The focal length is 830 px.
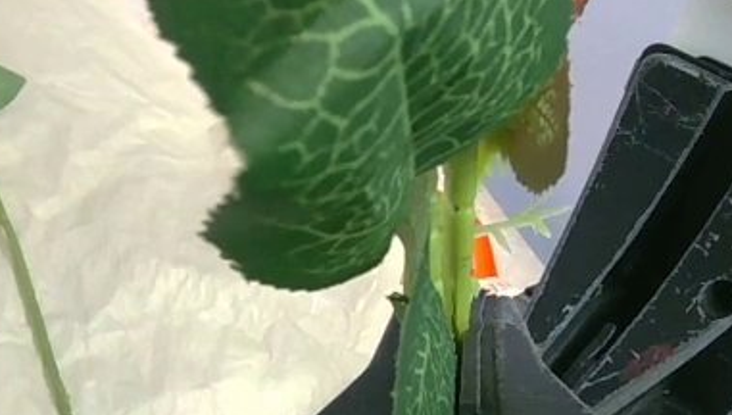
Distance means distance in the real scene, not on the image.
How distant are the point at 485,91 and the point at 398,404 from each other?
1.49 inches

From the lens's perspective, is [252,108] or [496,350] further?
[496,350]

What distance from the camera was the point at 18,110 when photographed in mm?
581

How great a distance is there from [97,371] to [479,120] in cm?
46.7

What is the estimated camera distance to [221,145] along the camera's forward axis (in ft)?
2.205

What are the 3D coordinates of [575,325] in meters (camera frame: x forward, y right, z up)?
(0.180, 0.047, -0.026)

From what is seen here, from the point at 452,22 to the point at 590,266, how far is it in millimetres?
125

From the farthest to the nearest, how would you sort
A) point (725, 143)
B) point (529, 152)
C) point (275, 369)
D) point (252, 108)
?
1. point (275, 369)
2. point (725, 143)
3. point (529, 152)
4. point (252, 108)

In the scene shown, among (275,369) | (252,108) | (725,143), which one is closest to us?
(252,108)

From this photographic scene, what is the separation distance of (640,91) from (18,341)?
1.344 feet

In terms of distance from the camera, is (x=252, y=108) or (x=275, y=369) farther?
(x=275, y=369)

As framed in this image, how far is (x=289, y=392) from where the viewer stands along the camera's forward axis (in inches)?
22.61

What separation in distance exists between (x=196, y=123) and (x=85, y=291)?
18.8cm

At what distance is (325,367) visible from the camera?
60.7cm

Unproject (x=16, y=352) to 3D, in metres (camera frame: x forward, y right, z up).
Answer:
(0.487, -0.193, -0.081)

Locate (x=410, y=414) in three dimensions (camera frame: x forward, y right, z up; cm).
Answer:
(9.5, 0.5, -2.4)

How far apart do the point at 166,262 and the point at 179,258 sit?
0.010 metres

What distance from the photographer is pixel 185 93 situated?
0.685 m

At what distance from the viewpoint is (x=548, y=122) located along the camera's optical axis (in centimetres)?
10.1

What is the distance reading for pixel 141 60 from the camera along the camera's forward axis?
2.220 ft

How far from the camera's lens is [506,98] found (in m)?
0.085

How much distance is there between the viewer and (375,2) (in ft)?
0.211

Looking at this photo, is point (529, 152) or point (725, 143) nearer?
point (529, 152)
